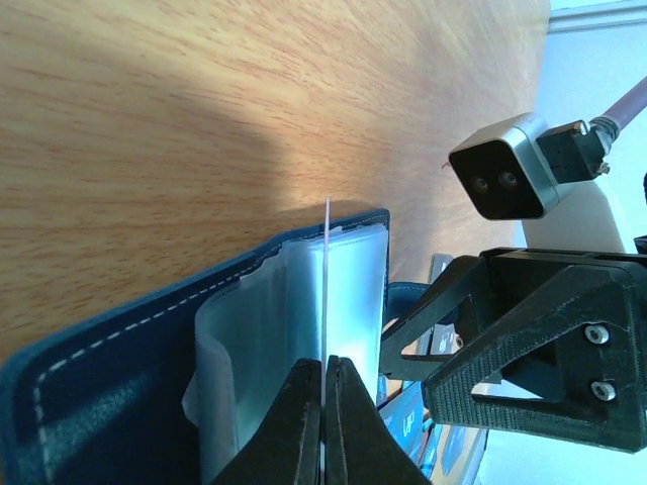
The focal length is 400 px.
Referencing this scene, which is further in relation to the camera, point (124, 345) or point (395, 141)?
point (395, 141)

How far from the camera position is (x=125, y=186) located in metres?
0.078

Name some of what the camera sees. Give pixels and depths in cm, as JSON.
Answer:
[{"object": "card holder", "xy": [111, 384], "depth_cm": 8.0}]

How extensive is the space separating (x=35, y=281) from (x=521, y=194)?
0.175 m

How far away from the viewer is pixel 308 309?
12.3cm

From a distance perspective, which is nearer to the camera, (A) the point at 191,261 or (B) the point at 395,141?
(A) the point at 191,261

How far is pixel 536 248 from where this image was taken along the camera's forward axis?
202 millimetres

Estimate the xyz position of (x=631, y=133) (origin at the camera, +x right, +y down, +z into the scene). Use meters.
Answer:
(0.486, -0.165, 0.612)

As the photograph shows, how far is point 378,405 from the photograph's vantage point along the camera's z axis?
0.717 ft

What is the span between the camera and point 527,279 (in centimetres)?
18.2

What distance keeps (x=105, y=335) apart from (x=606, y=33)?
80.6 cm

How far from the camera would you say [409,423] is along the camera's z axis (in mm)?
261

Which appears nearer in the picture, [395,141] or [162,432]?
[162,432]

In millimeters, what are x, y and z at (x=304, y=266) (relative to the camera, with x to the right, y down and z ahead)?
(-5, 8, 121)

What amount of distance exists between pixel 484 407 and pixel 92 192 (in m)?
0.137

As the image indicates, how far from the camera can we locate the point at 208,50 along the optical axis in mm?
89

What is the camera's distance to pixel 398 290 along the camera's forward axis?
0.665ft

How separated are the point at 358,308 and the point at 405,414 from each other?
143 mm
